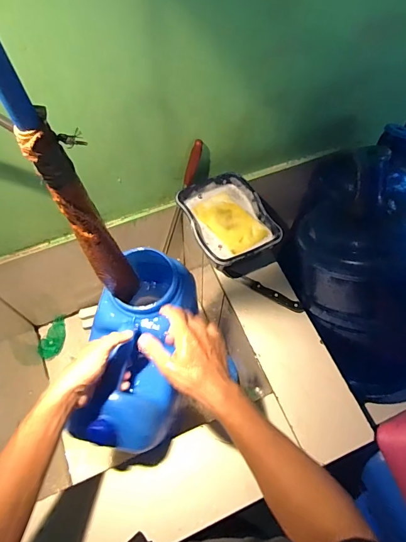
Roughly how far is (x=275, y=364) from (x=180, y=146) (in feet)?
1.550

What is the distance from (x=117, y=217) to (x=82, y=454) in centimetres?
62.7

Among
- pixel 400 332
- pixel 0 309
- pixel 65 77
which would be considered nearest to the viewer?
pixel 65 77

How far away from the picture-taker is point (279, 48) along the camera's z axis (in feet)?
2.098

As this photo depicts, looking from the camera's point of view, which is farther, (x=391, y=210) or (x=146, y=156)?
(x=146, y=156)

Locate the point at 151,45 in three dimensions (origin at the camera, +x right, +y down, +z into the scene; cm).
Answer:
(-7.8, -33.9, 54.7)

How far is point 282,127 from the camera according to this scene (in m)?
0.820

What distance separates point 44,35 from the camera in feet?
1.560

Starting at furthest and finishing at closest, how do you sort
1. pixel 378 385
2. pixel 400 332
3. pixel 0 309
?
1. pixel 0 309
2. pixel 378 385
3. pixel 400 332

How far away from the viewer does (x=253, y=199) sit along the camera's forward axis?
0.783m

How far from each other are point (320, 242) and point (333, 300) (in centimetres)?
11.1

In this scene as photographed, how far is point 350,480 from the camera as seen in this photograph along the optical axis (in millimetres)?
798

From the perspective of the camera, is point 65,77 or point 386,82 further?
point 386,82

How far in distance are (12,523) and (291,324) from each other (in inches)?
20.85

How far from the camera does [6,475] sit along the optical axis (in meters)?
0.405

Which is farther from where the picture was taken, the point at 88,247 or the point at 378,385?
the point at 378,385

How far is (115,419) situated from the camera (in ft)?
1.793

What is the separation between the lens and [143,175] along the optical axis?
30.44 inches

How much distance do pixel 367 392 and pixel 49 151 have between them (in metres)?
0.780

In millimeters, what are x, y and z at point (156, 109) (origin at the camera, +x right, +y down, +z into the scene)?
(-83, -287, 646)

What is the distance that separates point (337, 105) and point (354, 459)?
2.605 feet

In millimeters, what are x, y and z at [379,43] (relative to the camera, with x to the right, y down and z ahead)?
(359, -463, 739)

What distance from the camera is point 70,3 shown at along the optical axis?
1.519 feet
